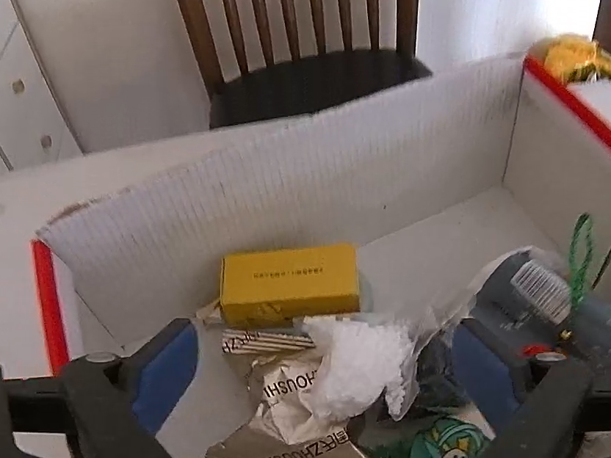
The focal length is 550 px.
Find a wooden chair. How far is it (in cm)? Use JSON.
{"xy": [295, 89], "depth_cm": 99.2}
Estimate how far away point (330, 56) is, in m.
1.06
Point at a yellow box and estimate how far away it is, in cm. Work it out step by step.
Location: (286, 285)
Opposite edges: (218, 294), (359, 282)
Size in pixels = √((359 − 218)² + (294 − 282)²) = 142 px
Real size ≈ 7.2 cm
Distance from the camera = focal length × real size ÷ size in pixels = 550 × 7.2 ÷ 142 = 27.9 cm
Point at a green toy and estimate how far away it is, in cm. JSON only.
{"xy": [446, 450], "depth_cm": 22.3}
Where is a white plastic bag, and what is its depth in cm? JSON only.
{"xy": [360, 362], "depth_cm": 23.3}
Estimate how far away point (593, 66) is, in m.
1.18
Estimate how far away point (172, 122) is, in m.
1.20
